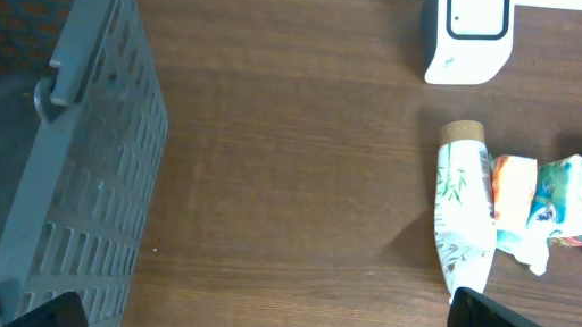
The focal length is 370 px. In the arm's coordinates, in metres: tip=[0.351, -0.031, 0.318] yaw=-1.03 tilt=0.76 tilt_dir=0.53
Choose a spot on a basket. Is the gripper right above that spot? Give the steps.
Basket: pixel (100, 203)
Where the gripper would land: (266, 297)
Error right in the image ≈ -0.117 m
Error up in the image ≈ 0.062 m
Image right, in the arm's axes = (cos(yaw), sin(yaw)) = (cos(-1.03), sin(-1.03)) = (0.515, -0.857)
Image up, in the arm's axes = (-sin(yaw), cos(yaw)) = (0.857, 0.515)
Move = error right × image right + error up × image up = -0.117 × (0.515, -0.857) + 0.062 × (0.857, 0.515) = (-0.007, 0.132) m
Goal = tip + move = (0.351, -0.031) + (-0.007, 0.132) = (0.344, 0.101) m
Distance to move = √((-0.007)² + 0.132²) = 0.132 m
Lined up (within 0.02 m)? 0.132 ≥ 0.02, so no
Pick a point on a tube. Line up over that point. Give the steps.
Tube: pixel (463, 218)
Where the gripper would land: (266, 297)
Error right in the image ≈ 0.211 m
Error up in the image ≈ 0.084 m
Image right, in the arm's axes = (cos(yaw), sin(yaw)) = (cos(-1.03), sin(-1.03)) = (0.515, -0.857)
Image up, in the arm's axes = (-sin(yaw), cos(yaw)) = (0.857, 0.515)
Move = error right × image right + error up × image up = 0.211 × (0.515, -0.857) + 0.084 × (0.857, 0.515) = (0.181, -0.138) m
Goal = tip + move = (0.351, -0.031) + (0.181, -0.138) = (0.532, -0.169) m
Distance to move = √(0.181² + (-0.138)²) = 0.228 m
Lined up before the move (within 0.02 m)? 0.228 ≥ 0.02, so no
